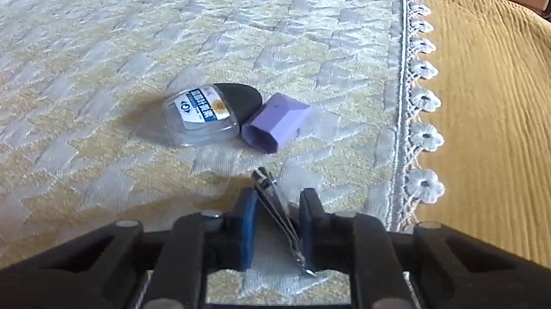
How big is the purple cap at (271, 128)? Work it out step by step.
Actual span ≈ 3.5 cm
Opposite edges: (253, 147), (298, 101)
Span in the image = √((298 − 253)² + (147 − 101)²) = 64 px
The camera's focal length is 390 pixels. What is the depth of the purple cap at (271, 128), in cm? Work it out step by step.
Distance from the camera = focal length × actual span / span in the image = 390 × 3.5 / 64 = 21.3 cm
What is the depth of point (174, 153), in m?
0.195
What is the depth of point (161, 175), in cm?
18.3
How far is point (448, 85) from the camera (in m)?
0.249
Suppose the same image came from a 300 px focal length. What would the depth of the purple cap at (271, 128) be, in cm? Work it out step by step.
Distance from the camera = focal length × actual span / span in the image = 300 × 3.5 / 64 = 16.4 cm
